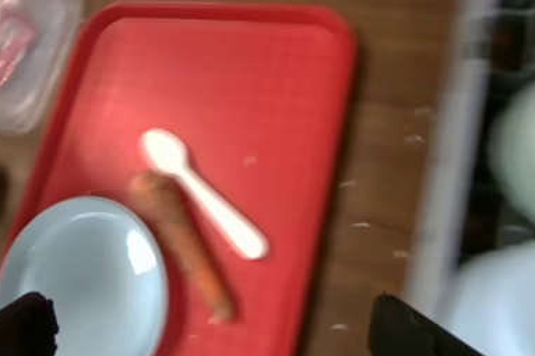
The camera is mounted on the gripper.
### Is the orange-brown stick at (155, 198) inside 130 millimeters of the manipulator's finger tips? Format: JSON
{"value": false}

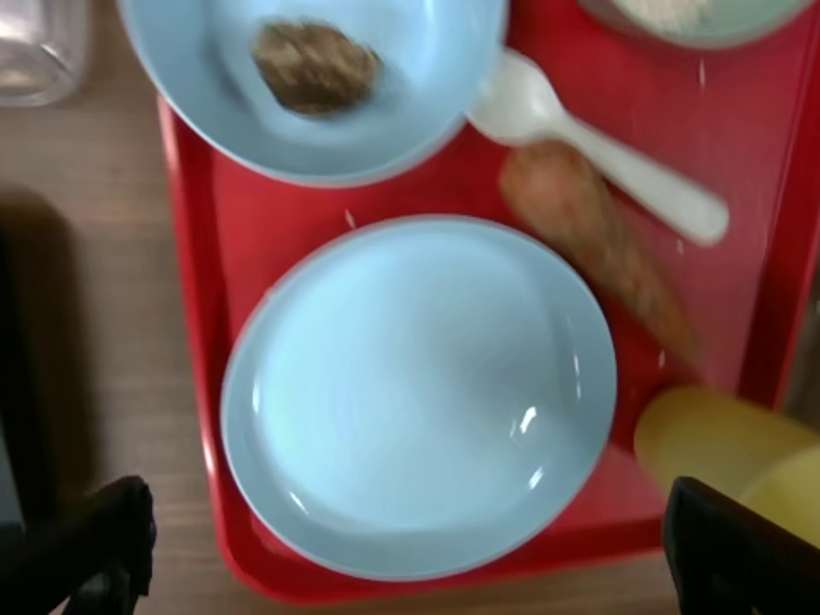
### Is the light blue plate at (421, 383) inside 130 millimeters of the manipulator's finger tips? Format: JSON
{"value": false}

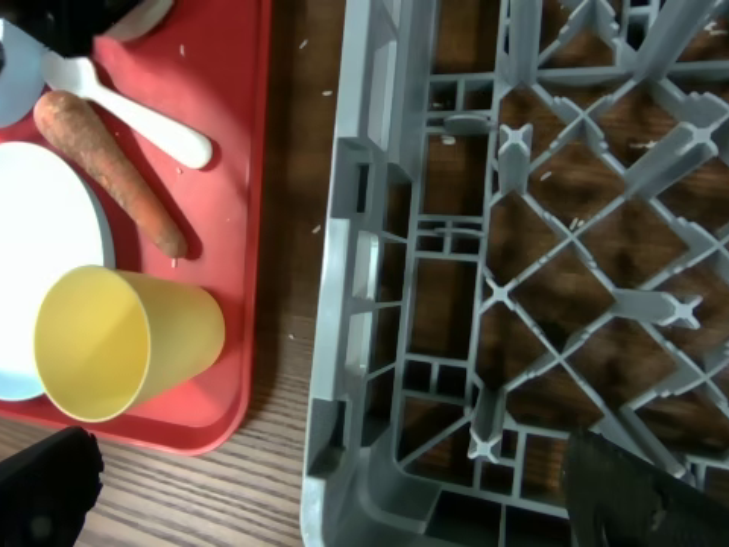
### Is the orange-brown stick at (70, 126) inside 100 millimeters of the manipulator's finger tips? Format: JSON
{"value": false}

